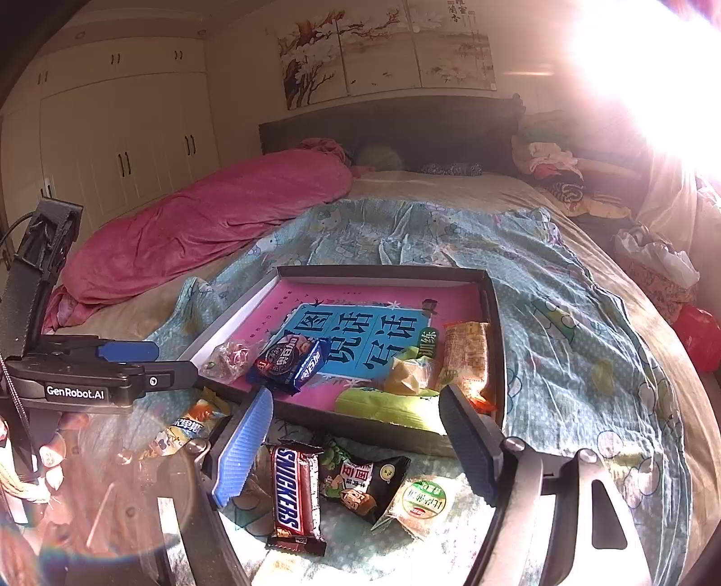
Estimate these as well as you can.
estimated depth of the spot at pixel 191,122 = 1880 mm.
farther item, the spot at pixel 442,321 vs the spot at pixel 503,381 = The spot at pixel 442,321.
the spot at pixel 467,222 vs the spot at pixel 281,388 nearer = The spot at pixel 281,388.
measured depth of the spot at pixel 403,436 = 165 mm.
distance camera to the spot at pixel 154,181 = 1717 mm.
